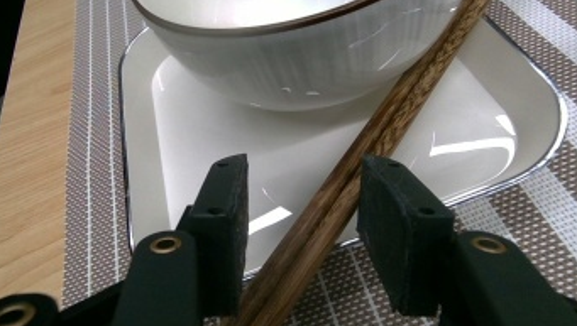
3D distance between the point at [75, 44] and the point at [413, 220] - 25.1 cm.
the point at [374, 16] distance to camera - 8.9 cm.
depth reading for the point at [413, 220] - 7.1 cm.
